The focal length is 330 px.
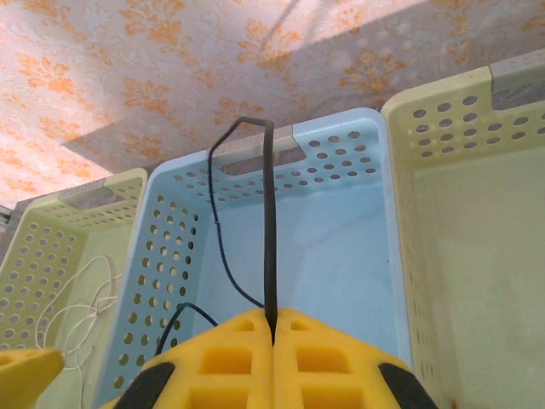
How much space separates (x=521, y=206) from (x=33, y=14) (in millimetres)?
397

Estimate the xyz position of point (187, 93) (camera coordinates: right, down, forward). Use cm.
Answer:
(-8.9, -10.9, 33.4)

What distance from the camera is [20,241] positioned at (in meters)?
0.383

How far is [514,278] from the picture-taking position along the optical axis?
212mm

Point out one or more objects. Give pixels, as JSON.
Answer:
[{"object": "black cable", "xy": [270, 230]}]

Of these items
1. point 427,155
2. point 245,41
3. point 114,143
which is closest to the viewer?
point 427,155

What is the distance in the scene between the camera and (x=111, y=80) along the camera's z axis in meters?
0.325

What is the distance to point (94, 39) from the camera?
0.931 feet

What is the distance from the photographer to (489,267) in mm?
221

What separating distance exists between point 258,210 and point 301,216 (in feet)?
0.156

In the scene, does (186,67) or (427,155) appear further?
(186,67)

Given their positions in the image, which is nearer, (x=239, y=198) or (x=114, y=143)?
(x=239, y=198)

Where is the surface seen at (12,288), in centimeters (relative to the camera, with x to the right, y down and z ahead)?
(-29.5, 9.7, 36.9)

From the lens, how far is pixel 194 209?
33.8 centimetres

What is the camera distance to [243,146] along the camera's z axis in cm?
26.1

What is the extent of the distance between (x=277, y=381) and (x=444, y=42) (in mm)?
292

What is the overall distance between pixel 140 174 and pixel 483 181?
29.0 cm

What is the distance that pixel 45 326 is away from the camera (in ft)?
1.267
